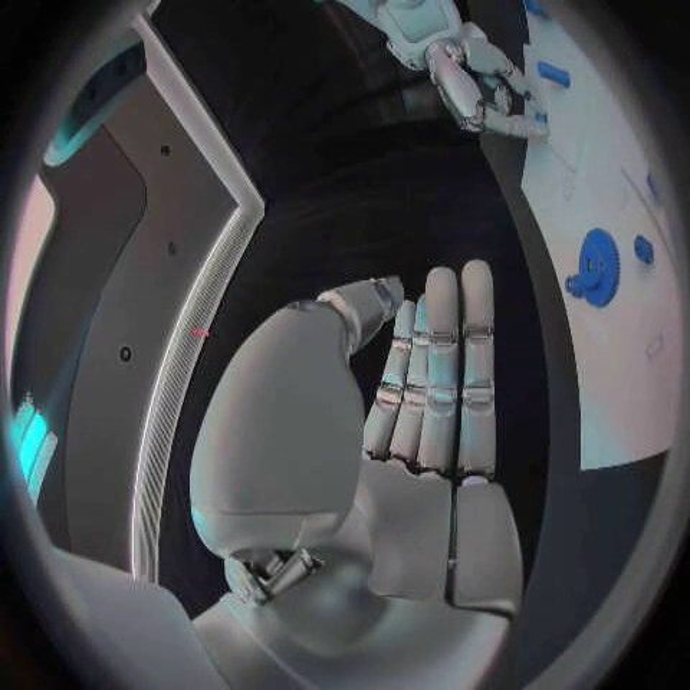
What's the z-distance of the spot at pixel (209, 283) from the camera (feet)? 4.6 feet
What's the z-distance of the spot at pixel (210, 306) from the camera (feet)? 4.6 feet
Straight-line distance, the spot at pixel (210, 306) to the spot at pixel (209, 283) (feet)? 0.5 feet
